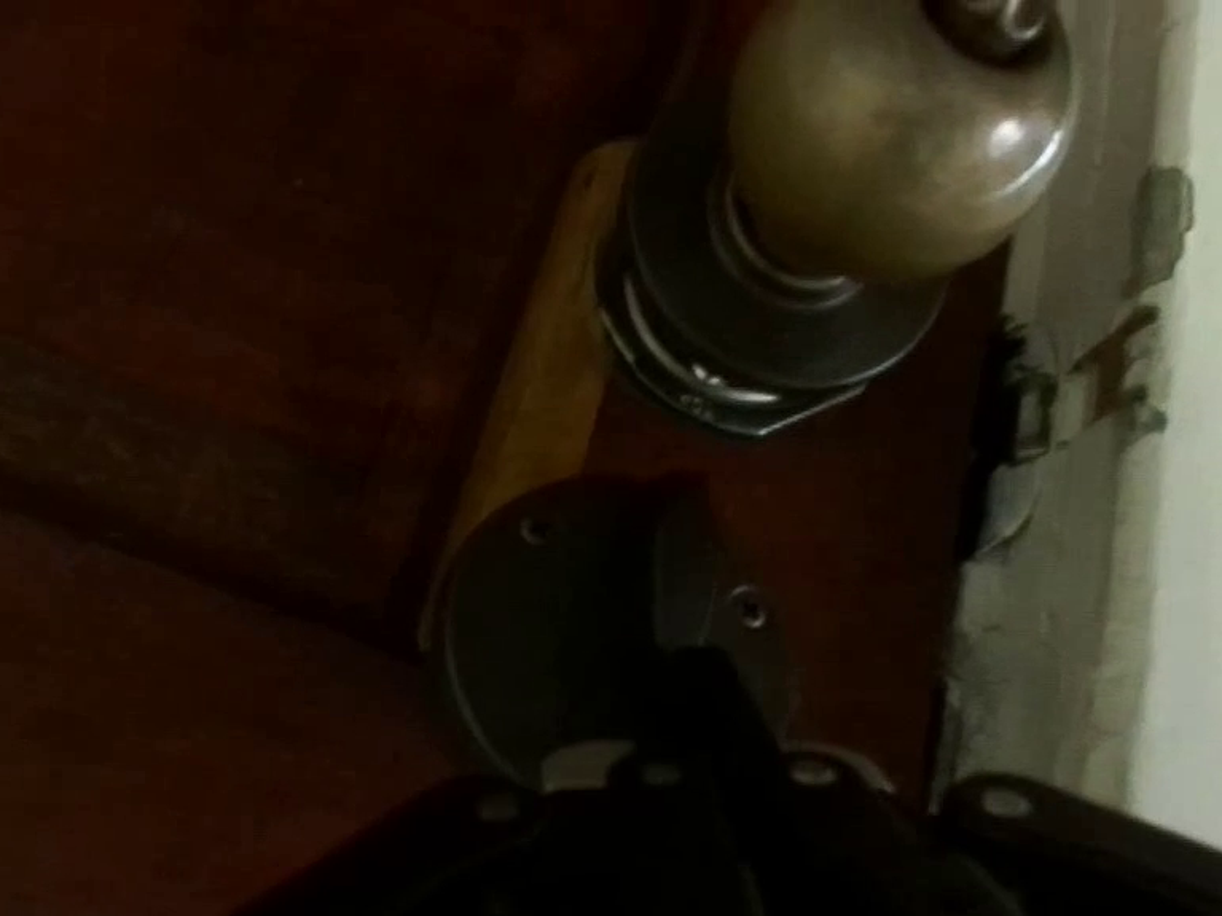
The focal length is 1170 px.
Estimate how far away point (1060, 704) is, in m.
0.198
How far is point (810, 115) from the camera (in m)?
0.174
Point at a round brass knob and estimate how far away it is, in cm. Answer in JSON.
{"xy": [899, 109], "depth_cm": 16.9}
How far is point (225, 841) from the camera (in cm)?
17.7
